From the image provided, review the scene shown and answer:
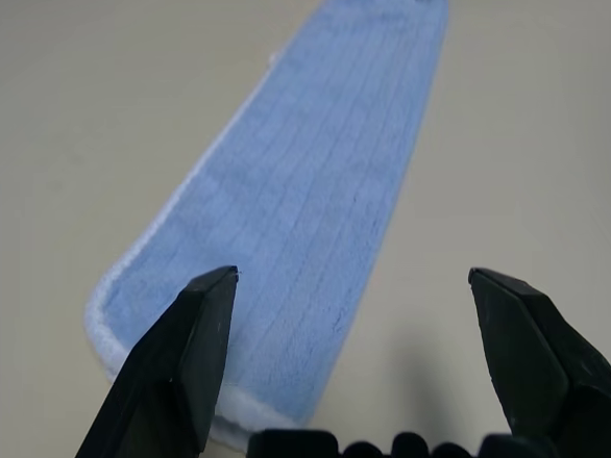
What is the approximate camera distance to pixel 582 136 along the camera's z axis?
0.798ft

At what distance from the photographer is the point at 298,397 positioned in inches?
6.55

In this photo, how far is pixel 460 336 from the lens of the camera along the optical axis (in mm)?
177

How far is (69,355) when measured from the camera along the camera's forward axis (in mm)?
193

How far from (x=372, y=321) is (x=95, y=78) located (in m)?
0.313

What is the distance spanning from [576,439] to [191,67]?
1.152 feet

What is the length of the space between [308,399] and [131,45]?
359mm

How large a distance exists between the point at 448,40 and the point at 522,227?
189mm

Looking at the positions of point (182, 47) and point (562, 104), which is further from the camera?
point (182, 47)

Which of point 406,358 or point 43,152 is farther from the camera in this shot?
point 43,152

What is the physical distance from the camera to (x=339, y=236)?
213 millimetres

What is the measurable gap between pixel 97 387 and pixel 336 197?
148 mm

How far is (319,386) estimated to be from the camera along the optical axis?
0.558ft

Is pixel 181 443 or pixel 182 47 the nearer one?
pixel 181 443

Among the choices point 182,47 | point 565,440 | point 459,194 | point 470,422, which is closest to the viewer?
point 565,440

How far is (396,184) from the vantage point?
0.765ft

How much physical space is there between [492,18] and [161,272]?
328mm

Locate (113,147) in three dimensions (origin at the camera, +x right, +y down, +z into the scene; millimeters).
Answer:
(-133, -57, 289)

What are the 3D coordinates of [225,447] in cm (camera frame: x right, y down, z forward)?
(-3.1, 8.6, 16.1)

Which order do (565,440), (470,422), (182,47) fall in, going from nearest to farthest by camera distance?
(565,440) → (470,422) → (182,47)

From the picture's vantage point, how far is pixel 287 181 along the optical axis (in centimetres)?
24.0

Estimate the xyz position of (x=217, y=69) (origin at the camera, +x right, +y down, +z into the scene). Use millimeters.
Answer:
(-71, -129, 337)

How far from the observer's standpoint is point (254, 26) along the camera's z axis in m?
0.376
